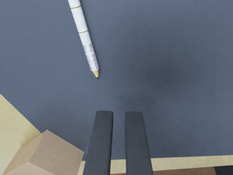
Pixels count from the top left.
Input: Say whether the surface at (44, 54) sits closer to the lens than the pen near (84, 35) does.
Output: no
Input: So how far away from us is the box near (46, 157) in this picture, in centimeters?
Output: 21.7 centimeters
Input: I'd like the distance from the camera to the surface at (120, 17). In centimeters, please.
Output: 12.1 centimeters
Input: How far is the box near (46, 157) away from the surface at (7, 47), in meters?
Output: 0.152 meters
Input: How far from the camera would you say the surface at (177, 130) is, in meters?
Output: 0.196 meters
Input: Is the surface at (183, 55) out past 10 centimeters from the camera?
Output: yes
